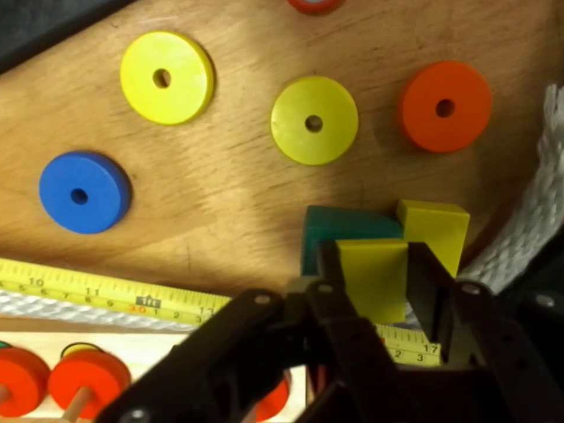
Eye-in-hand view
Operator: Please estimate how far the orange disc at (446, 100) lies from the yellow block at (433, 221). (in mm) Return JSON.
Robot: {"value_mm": 49}
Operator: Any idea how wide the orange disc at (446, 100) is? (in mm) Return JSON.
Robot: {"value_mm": 36}
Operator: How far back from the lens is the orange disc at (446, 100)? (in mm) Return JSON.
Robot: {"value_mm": 174}
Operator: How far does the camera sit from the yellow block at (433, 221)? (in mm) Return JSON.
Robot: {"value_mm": 179}
